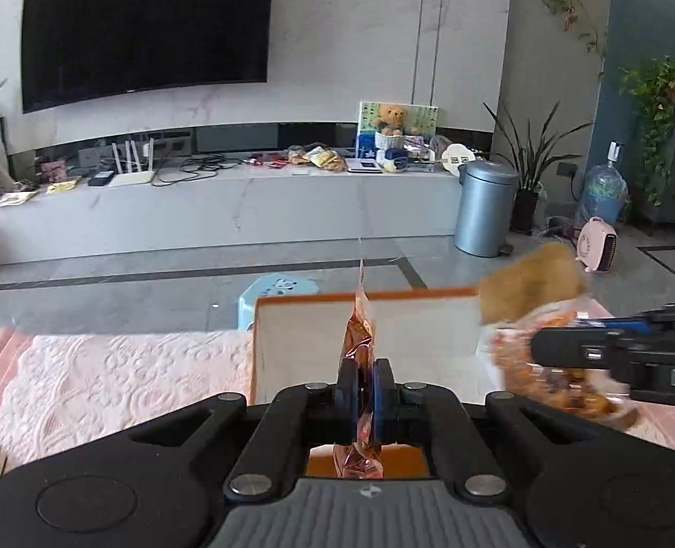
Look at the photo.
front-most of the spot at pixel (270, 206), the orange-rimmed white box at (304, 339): orange-rimmed white box at (304, 339)
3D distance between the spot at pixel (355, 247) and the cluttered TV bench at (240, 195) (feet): 1.8
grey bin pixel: (486, 208)
